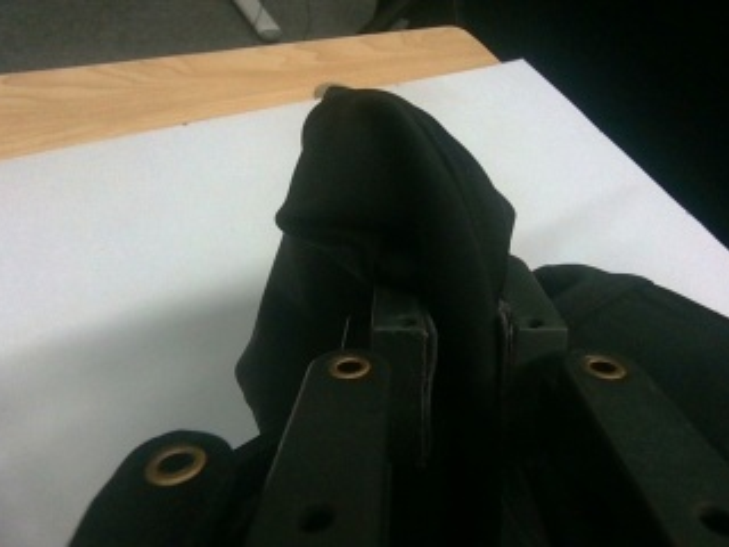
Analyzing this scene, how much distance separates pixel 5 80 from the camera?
35.3cm

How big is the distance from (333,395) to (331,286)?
0.048m

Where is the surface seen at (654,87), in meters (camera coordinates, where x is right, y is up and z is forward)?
(0.560, 0.359, 0.909)

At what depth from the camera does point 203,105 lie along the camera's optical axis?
1.294 feet

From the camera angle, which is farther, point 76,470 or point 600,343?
point 76,470

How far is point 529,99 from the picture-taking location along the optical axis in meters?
0.509

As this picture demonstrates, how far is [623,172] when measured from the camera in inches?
18.98

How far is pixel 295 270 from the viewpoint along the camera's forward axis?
0.129 m

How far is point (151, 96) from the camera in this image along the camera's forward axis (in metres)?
0.385

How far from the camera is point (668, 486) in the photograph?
4.9 centimetres

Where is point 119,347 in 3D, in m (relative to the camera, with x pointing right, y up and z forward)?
(-0.120, -0.037, 0.253)

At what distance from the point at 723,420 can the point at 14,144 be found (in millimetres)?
392

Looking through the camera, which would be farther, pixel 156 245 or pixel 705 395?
pixel 156 245

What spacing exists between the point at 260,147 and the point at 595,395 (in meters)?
0.329

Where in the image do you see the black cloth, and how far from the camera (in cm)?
(397,215), 9.2 cm

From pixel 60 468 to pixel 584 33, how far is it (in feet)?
3.913

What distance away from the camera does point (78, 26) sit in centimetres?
128.2

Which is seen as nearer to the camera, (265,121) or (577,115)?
(265,121)
